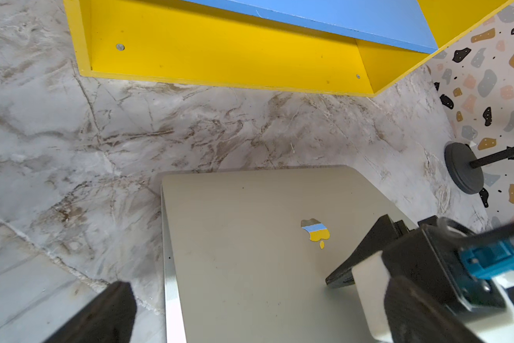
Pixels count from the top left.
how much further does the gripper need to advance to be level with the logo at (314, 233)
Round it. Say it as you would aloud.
Fourteen centimetres
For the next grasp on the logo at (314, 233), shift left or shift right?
Right
